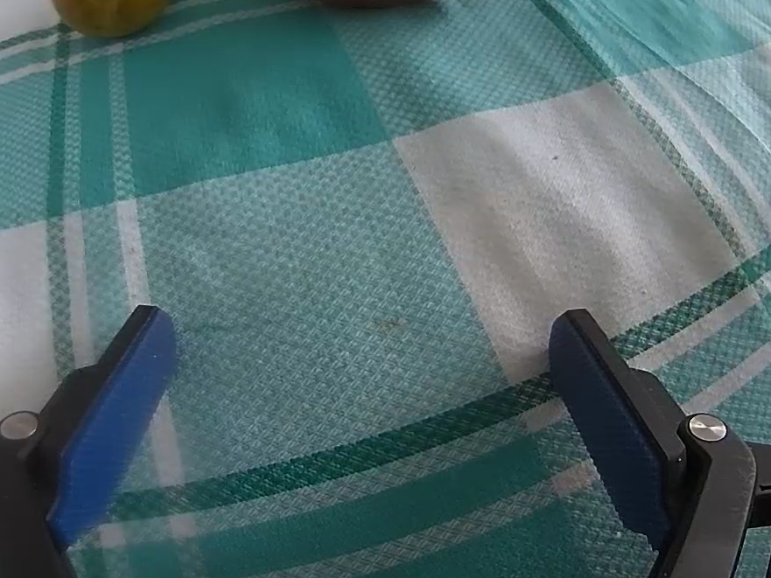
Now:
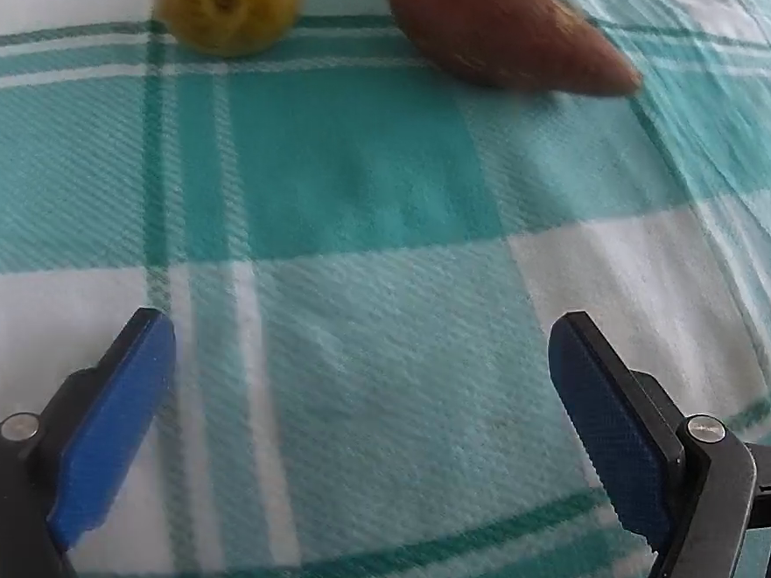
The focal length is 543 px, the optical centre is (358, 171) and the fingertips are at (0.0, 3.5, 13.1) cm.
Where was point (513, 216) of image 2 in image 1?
[397, 119]
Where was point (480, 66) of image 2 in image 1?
out of view
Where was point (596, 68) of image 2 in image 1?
out of view
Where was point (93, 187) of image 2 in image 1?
[8, 166]
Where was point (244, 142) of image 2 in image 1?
[134, 102]
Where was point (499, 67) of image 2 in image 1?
out of view
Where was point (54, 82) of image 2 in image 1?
out of view
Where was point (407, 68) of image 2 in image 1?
[288, 11]
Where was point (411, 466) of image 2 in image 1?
[292, 375]
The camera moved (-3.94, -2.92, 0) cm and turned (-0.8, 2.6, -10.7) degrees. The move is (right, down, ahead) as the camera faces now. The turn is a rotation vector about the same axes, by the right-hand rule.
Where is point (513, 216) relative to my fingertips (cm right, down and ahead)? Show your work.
Same point in image 1: (397, 119)
Lens distortion: small
With the camera's turn undone = (397, 119) rotated by (0.8, -2.6, 10.7) degrees = (382, 117)
Disparity in x = 382 - 513 = -131 px
Pixels from centre = 382 - 358 = 24 px
Depth = (focal length * move right - pixels from centre * move ahead) / disparity = (543 * (-3.94) - 24 * 0) / (-131) = (-2139.42 - 0) / (-131) = -2139.42 / (-131) = 16.3 cm
Right of the camera ≈ 4.8 cm
Down from the camera ≈ 1.4 cm
From the fingertips = (right, down, depth) - fingertips = (4.8, 1.4, 16.3) - (0.0, 3.5, 13.1) = (4.8, -2.1, 3.2) cm
Between the fingers? no
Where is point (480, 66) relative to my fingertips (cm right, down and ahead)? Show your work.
Same point in image 1: out of view, so can't triangulate
Estimated depth ≈ 17.2 cm
Right of the camera ≈ 4.0 cm
Down from the camera ≈ -3.4 cm
From the fingertips = (right, down, depth) - fingertips = (4.0, -3.4, 17.2) - (0.0, 3.5, 13.1) = (4.0, -6.9, 4.1) cm
Between the fingers? no
